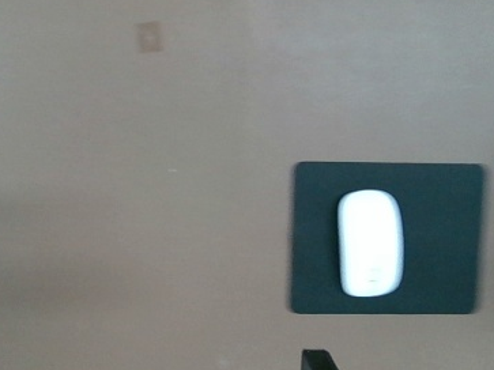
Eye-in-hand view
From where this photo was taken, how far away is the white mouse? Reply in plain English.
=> Somewhere near 537 mm.
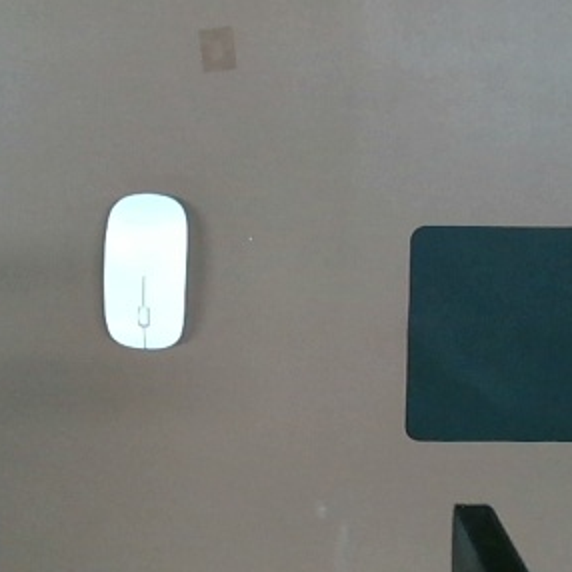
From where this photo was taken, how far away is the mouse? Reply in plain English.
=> Somewhere near 548 mm.
